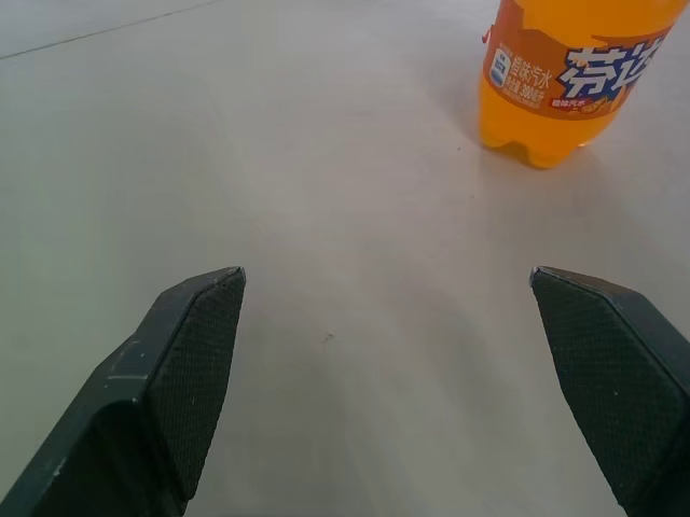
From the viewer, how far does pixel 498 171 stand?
0.185 meters

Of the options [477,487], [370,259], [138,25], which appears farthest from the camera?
[138,25]

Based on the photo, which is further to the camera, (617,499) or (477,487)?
(477,487)

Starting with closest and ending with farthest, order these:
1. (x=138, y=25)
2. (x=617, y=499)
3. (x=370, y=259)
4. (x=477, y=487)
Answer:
1. (x=617, y=499)
2. (x=477, y=487)
3. (x=370, y=259)
4. (x=138, y=25)

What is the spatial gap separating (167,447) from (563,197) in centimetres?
17.1

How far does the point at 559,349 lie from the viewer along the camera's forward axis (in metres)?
0.088

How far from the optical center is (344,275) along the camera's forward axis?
0.151 m

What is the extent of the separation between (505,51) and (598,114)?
0.044m

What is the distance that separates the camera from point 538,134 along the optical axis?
173 mm

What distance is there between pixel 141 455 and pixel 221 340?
0.027 m

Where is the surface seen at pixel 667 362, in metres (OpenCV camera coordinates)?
(0.046, 0.015, 0.060)

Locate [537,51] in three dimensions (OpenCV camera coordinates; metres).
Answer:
(0.068, -0.074, 0.149)

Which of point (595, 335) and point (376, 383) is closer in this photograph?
point (595, 335)

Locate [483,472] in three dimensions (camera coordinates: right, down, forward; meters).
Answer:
(0.037, 0.057, 0.113)

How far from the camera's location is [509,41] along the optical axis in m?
0.156

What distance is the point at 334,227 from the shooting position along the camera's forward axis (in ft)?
0.538

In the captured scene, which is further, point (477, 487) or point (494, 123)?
point (494, 123)

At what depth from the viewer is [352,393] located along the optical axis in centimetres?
12.6

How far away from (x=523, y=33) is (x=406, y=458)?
0.146 m

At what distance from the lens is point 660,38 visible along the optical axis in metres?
0.141

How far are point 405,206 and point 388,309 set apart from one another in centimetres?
4.9

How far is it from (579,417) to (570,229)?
0.105 meters

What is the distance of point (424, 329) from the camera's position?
139 millimetres
